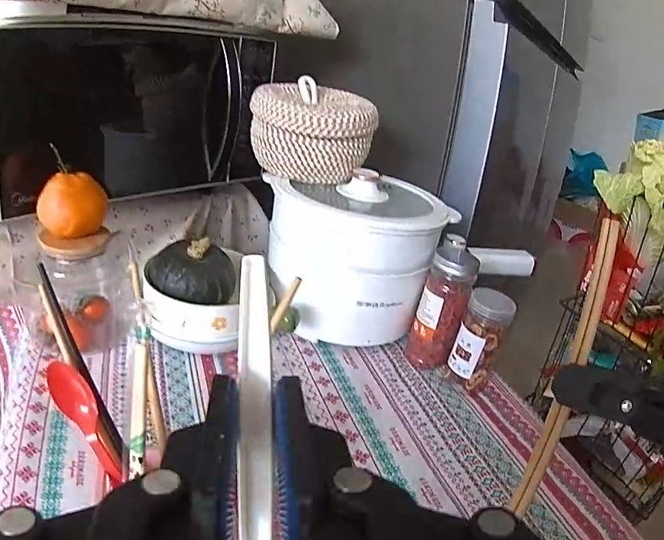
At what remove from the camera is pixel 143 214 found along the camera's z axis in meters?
0.678

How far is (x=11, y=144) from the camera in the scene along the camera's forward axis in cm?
43.9

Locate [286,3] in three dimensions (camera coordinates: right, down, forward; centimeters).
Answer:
(-5.7, -41.3, 64.4)

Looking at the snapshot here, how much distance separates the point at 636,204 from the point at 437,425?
371 mm

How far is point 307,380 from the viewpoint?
522mm

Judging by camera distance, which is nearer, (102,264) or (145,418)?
(145,418)

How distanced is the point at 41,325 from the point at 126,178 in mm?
244

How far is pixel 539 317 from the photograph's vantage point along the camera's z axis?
1615 millimetres

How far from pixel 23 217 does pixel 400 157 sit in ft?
2.016

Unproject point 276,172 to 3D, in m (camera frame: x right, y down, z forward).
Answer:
(-0.069, -0.125, 0.591)

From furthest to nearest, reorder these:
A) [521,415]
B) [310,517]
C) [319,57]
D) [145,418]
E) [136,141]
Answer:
[319,57] > [136,141] > [521,415] > [145,418] > [310,517]

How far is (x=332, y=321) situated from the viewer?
0.567 meters

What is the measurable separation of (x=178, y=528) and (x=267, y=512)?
0.162 feet

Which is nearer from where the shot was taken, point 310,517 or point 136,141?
point 310,517

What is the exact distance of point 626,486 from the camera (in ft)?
1.751

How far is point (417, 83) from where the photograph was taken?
75.7cm

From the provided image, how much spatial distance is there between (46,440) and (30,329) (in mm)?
174

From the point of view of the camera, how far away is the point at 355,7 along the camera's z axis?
78.0 centimetres

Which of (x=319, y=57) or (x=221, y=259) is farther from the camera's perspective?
(x=319, y=57)

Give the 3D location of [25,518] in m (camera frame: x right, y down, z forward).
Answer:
(-0.048, 0.041, 0.057)

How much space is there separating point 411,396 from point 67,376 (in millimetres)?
391

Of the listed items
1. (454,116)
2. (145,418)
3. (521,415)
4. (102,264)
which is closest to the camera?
(145,418)

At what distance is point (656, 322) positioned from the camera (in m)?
0.503
